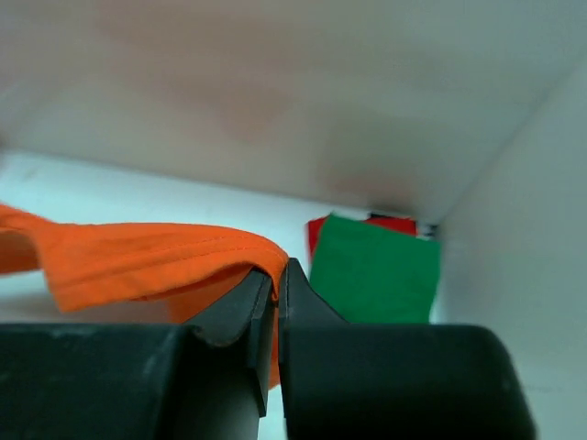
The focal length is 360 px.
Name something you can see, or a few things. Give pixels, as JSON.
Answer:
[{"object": "orange hem", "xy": [156, 257]}]

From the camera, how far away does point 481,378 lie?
3.2 cm

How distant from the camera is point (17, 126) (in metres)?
0.67

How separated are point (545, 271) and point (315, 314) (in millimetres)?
552

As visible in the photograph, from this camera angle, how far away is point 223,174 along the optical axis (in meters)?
0.74

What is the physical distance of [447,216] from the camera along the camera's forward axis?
0.77 meters

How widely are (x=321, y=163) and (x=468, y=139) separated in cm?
25.6

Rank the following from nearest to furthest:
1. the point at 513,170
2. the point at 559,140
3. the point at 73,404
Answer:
the point at 73,404 < the point at 559,140 < the point at 513,170

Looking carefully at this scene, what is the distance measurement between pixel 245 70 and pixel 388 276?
1.370 ft

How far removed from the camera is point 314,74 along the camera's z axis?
0.52 metres

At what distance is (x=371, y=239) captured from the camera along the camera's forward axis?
0.67 meters

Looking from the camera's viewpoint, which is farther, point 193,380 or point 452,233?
point 452,233

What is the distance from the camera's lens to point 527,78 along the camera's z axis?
0.49 m

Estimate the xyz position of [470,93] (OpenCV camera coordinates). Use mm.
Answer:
(260, -194, 525)

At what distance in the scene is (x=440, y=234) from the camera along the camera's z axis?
0.80 meters

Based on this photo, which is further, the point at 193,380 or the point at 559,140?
the point at 559,140

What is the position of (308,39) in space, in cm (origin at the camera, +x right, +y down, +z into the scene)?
(2.0, -25.0, 48.0)

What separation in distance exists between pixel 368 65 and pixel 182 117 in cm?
31.8
